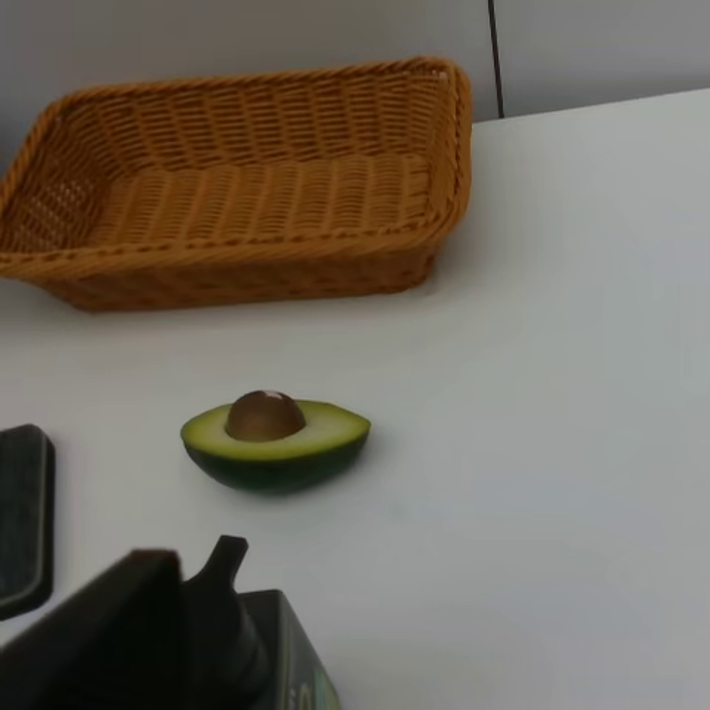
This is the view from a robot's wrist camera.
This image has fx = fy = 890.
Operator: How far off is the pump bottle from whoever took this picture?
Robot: 11.0in
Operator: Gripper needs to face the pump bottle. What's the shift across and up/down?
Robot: Left 2.8in and down 4.5in
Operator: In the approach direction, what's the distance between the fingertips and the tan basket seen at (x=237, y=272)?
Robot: 15.7in
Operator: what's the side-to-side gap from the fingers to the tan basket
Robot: Left 5.4in
